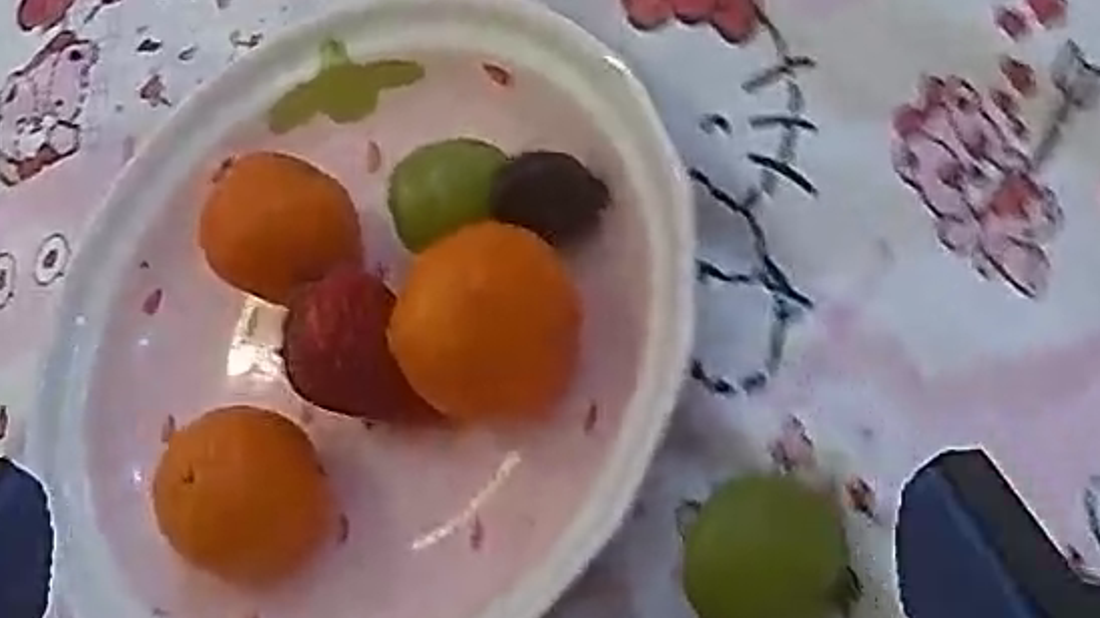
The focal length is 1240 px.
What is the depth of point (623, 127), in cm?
29.4
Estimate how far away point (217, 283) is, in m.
0.36
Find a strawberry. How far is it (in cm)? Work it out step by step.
Position in the image: (338, 322)
Edges: (323, 277), (363, 418)
Size in the image = sqrt((363 - 323)^2 + (418 - 277)^2) = 147 px
Physical size ≈ 3.6 cm
Distance = focal length * physical size / size in the image = 1240 * 3.6 / 147 = 30.4 cm
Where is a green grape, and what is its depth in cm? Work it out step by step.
Position in the image: (438, 185)
Edges: (390, 214), (504, 155)
Size in the image = sqrt((504 - 390)^2 + (214 - 155)^2) = 128 px
Physical size ≈ 3.2 cm
Distance = focal length * physical size / size in the image = 1240 * 3.2 / 128 = 31.0 cm
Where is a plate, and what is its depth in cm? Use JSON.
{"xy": [472, 528], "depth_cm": 28.1}
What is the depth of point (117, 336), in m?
0.35
